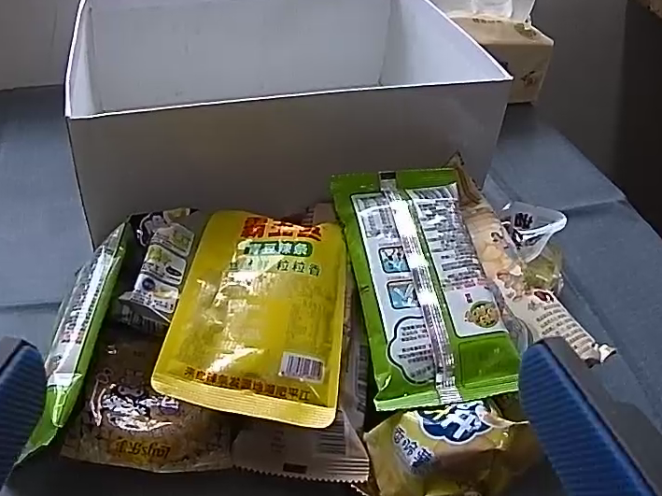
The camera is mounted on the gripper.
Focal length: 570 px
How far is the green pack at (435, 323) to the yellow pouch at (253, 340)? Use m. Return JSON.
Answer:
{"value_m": 0.090}
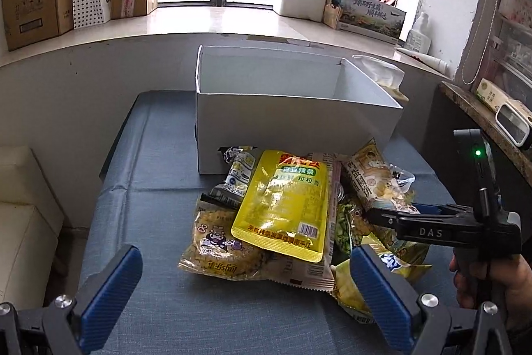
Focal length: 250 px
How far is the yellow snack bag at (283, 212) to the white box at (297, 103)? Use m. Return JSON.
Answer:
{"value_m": 0.129}
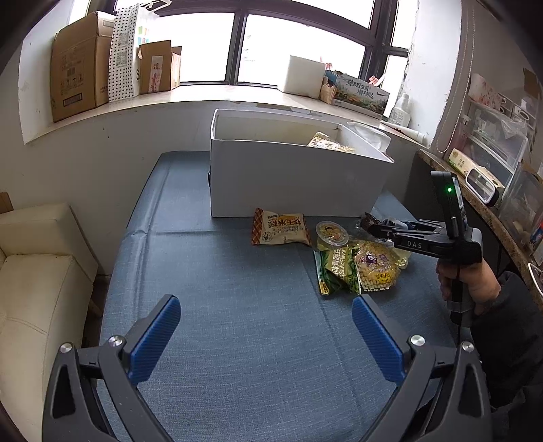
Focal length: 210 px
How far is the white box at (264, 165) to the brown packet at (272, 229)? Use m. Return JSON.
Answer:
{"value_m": 0.086}
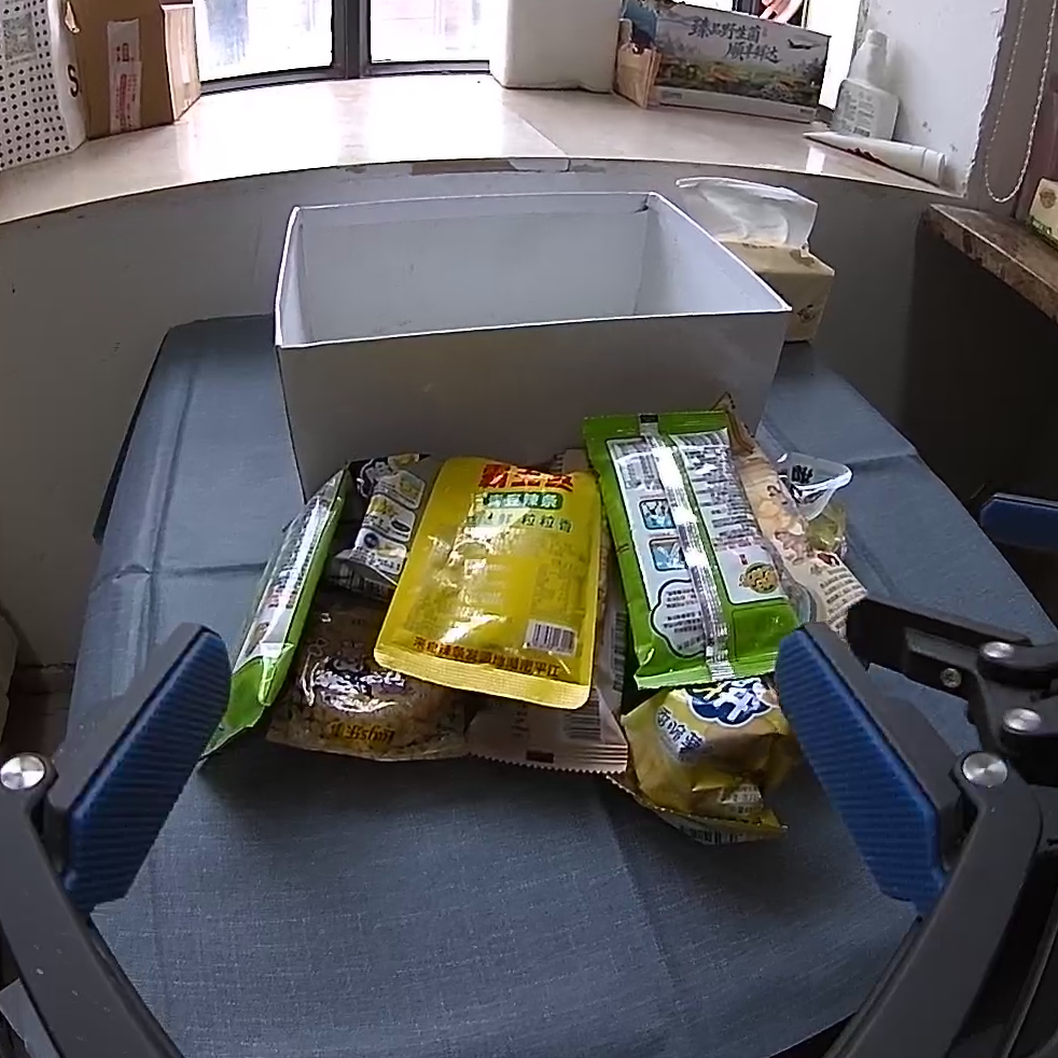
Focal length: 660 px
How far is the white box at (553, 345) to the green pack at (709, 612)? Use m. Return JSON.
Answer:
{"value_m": 0.153}
